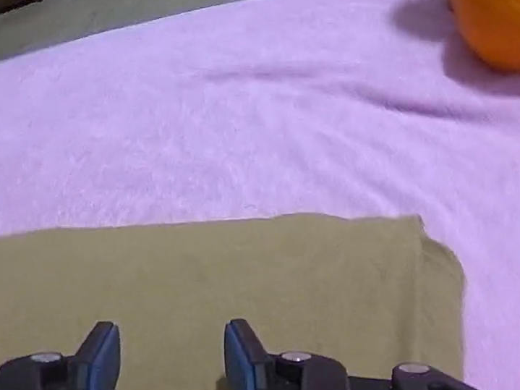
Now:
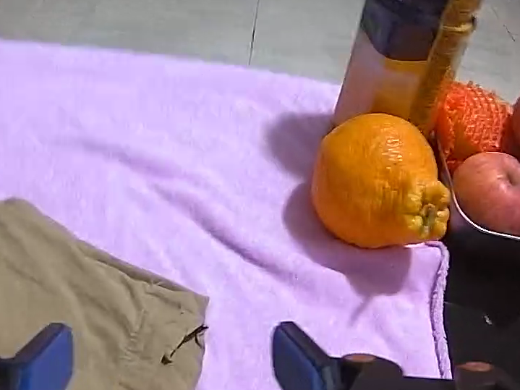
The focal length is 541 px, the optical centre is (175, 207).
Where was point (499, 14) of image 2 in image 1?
out of view
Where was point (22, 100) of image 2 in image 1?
[127, 68]
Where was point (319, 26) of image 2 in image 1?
out of view
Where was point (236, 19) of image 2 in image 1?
hidden
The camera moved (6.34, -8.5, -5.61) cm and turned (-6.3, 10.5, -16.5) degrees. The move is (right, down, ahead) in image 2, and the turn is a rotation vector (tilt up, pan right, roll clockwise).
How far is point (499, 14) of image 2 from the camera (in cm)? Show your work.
Match in image 1: out of view, so can't triangulate
Estimated depth ≈ 161.5 cm
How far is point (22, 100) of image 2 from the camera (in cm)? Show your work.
Match in image 1: (127, 68)
Lens distortion: too large to triangulate
Estimated depth ≈ 47.7 cm
